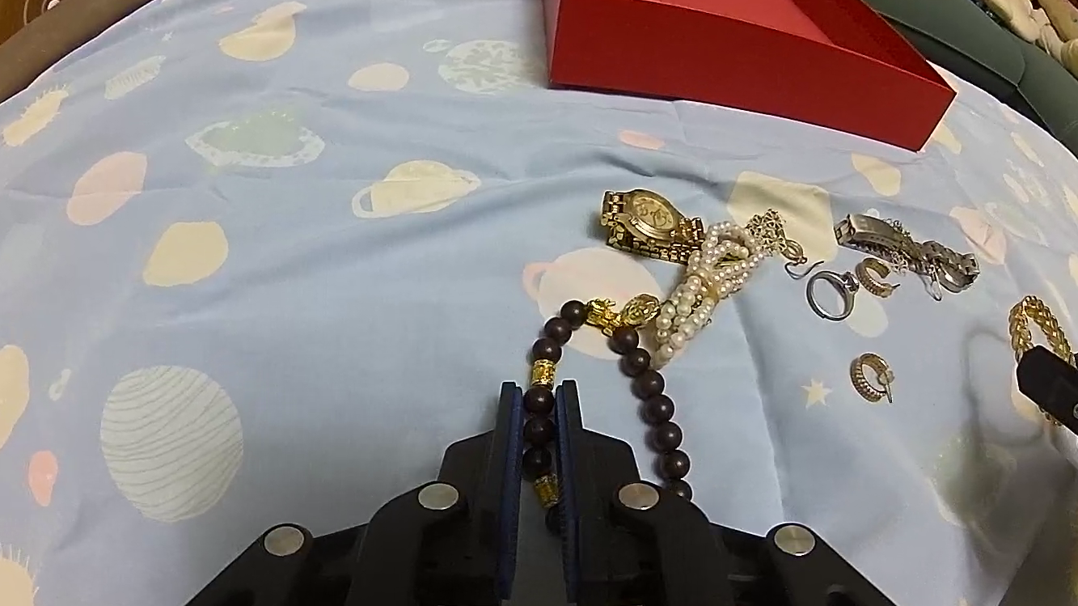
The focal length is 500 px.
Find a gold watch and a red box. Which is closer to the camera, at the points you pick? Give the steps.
Gold watch: pixel (642, 223), depth ≈ 16.1 cm
Red box: pixel (660, 4), depth ≈ 18.9 cm
Depths: 16.1 < 18.9
Answer: gold watch
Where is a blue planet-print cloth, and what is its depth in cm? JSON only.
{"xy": [210, 289], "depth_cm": 13.6}
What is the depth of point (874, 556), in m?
0.106
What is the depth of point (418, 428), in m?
0.122
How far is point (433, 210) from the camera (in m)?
0.167
